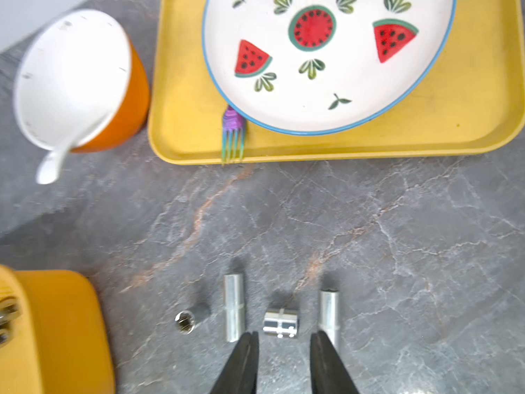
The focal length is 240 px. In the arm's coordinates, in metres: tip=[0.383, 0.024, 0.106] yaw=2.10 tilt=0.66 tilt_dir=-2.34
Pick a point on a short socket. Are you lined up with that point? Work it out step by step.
Short socket: pixel (280, 323)
Spot straight below the gripper: (309, 297)
Gap right in the image ≈ -0.019 m
Gap up in the image ≈ -0.014 m
Image right, in the arm's axes = (cos(yaw), sin(yaw)) = (cos(2.10), sin(2.10)) = (-0.505, 0.863)
Image up, in the arm's axes = (-sin(yaw), cos(yaw)) = (-0.863, -0.505)
Move = gap right × image right + gap up × image up = -0.019 × (-0.505, 0.863) + (-0.014) × (-0.863, -0.505) = (0.022, -0.009) m
Goal = tip + move = (0.383, 0.024) + (0.022, -0.009) = (0.405, 0.015) m
Distance to move = √(0.022² + (-0.009)²) = 0.024 m
Lined up (within 0.02 m)? 0.024 ≥ 0.02, so no
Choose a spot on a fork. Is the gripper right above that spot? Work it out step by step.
Fork: pixel (233, 139)
Spot straight below the gripper: (309, 297)
Gap right in the image ≈ -0.066 m
Gap up in the image ≈ 0.128 m
Image right, in the arm's axes = (cos(yaw), sin(yaw)) = (cos(2.10), sin(2.10)) = (-0.505, 0.863)
Image up, in the arm's axes = (-sin(yaw), cos(yaw)) = (-0.863, -0.505)
Move = gap right × image right + gap up × image up = -0.066 × (-0.505, 0.863) + 0.128 × (-0.863, -0.505) = (-0.077, -0.122) m
Goal = tip + move = (0.383, 0.024) + (-0.077, -0.122) = (0.306, -0.098) m
Distance to move = √((-0.077)² + (-0.122)²) = 0.144 m
Lined up (within 0.02 m)? 0.144 ≥ 0.02, so no
